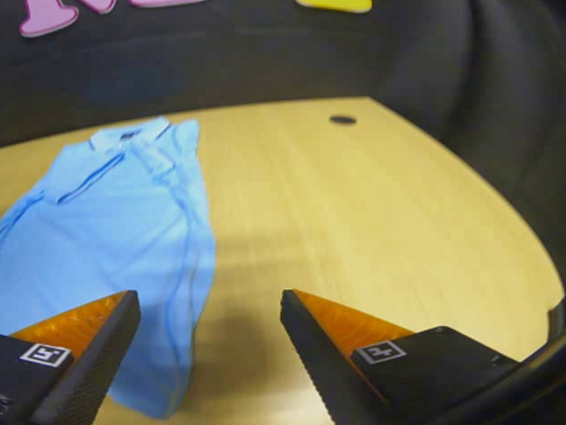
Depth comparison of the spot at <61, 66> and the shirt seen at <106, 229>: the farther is the spot at <61, 66>.
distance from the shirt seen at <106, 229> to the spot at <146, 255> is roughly 7.7 cm
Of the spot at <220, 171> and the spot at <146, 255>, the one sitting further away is the spot at <220, 171>.
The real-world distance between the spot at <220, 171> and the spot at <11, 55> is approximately 56.5 cm.
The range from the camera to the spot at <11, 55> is 23.2 cm.
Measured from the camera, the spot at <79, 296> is 20.8 cm away.
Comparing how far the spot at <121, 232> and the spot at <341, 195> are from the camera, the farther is the spot at <341, 195>.
